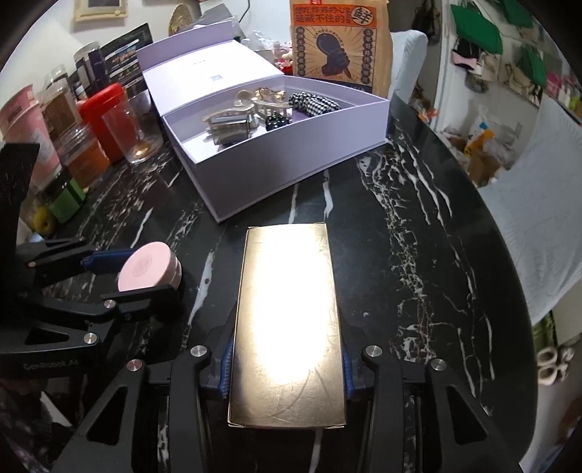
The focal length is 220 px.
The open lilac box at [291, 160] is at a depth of 7.2 in.
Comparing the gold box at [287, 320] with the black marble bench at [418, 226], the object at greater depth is the black marble bench.
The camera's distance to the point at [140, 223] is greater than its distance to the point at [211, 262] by 1.6 in.
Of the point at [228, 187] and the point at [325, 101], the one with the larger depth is the point at [325, 101].
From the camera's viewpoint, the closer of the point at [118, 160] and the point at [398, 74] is the point at [118, 160].
